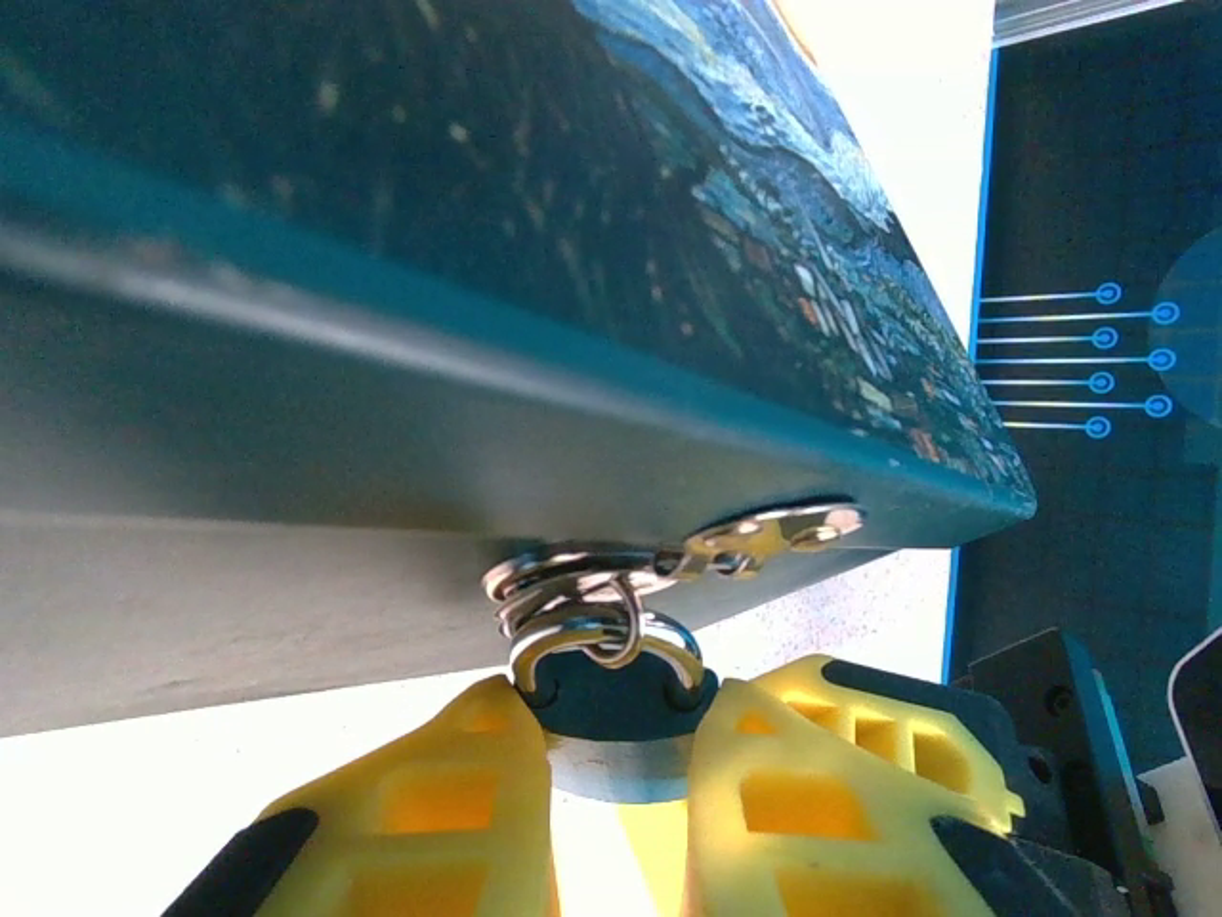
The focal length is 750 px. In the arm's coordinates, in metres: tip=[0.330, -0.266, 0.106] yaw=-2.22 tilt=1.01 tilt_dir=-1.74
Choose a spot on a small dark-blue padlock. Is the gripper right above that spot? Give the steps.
Small dark-blue padlock: at (602, 692)
Where the gripper would land: (410, 664)
Offset right in the picture ≈ -0.007 m (measured parallel to the ground, though from here the point appears right of the landing spot)
Offset up in the picture ≈ 0.007 m (measured parallel to the ground, though from here the point appears below the landing spot)
Picture right, in the arm's axes = (cos(yaw), sin(yaw)) = (cos(-2.22), sin(-2.22)) = (-0.605, -0.797)
Picture up, in the arm's axes = (-sin(yaw), cos(yaw)) = (0.797, -0.605)
Move = offset right × picture right + offset up × picture up = -0.007 × (-0.605, -0.797) + 0.007 × (0.797, -0.605) = (0.010, 0.001) m
New position = tip + move = (0.330, -0.266) + (0.010, 0.001) = (0.340, -0.265) m
Distance to move = √(0.010² + 0.001²) = 0.010 m
Lined up (within 0.02 m)? 0.010 < 0.02, so yes
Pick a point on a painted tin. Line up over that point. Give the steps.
Painted tin: at (478, 193)
Where the gripper would land: (410, 664)
Offset right in the picture ≈ -0.044 m (measured parallel to the ground, though from here the point appears right of the landing spot)
Offset up in the picture ≈ 0.052 m
Picture right, in the arm's axes = (cos(yaw), sin(yaw)) = (cos(-2.22), sin(-2.22)) = (-0.605, -0.797)
Picture up, in the arm's axes = (-sin(yaw), cos(yaw)) = (0.797, -0.605)
Move = offset right × picture right + offset up × picture up = -0.044 × (-0.605, -0.797) + 0.052 × (0.797, -0.605) = (0.068, 0.004) m
New position = tip + move = (0.330, -0.266) + (0.068, 0.004) = (0.398, -0.262) m
Distance to move = √(0.068² + 0.004²) = 0.068 m
Lined up already (within 0.02 m)? 0.068 ≥ 0.02, so no
